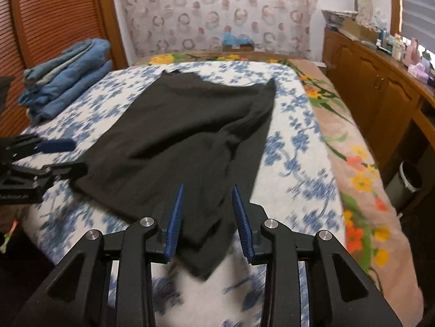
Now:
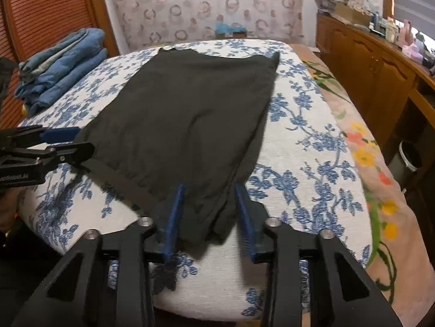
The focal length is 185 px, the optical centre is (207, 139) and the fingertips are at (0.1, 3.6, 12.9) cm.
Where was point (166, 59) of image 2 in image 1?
[169, 83]
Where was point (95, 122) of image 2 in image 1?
[95, 147]
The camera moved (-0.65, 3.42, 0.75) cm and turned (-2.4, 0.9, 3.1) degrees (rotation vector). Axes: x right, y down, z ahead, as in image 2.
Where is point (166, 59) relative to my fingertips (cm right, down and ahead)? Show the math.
Same point in image 1: (169, 83)
Lens distortion: too large to triangulate
Estimated depth ≈ 28.8 cm
Right of the camera ≈ -6.8 cm
Down from the camera ≈ -13.6 cm
From the fingertips = (right, down, depth) - fingertips = (-6.8, -13.6, 28.8) - (0.1, 3.6, 12.9) = (-6.9, -17.2, 15.9) cm
Would closing now pinch that exact spot? no
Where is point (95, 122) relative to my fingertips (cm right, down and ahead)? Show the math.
Same point in image 1: (95, 147)
Lens distortion: too large to triangulate
Estimated depth ≈ 20.9 cm
Right of the camera ≈ -14.6 cm
Down from the camera ≈ -2.2 cm
From the fingertips = (right, down, depth) - fingertips = (-14.6, -2.2, 20.9) - (0.1, 3.6, 12.9) = (-14.7, -5.8, 8.0) cm
Would closing now pinch that exact spot? no
